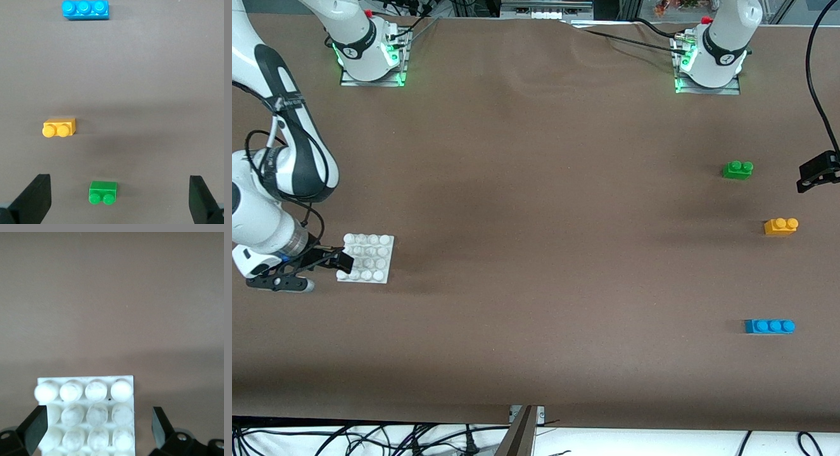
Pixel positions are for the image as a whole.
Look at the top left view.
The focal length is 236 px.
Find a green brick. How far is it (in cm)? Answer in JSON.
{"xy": [103, 192], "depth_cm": 54.9}
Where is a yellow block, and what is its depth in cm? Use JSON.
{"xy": [59, 127], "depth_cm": 50.6}
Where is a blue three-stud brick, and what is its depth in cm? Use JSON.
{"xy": [86, 8], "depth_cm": 48.2}
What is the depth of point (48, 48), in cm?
53.7
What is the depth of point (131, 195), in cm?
59.7
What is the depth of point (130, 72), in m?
0.55
